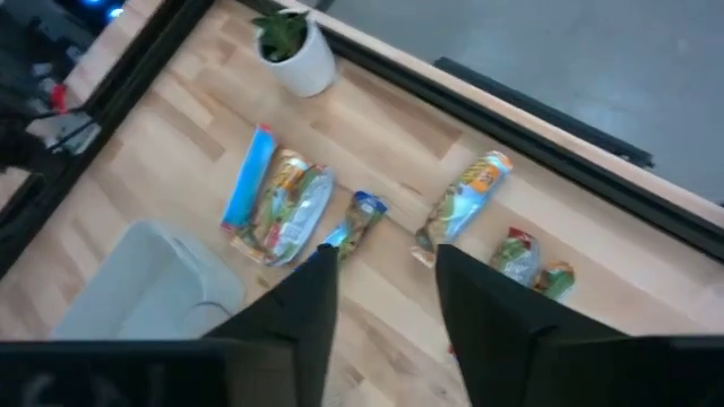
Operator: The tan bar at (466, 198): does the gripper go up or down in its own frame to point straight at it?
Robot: down
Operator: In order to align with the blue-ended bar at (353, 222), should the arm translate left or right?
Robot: left
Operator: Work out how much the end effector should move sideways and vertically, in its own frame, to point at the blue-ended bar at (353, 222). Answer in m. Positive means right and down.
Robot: -0.018, 0.101
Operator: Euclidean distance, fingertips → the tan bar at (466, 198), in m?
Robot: 0.268
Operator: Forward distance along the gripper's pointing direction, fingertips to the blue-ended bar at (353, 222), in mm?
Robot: 258
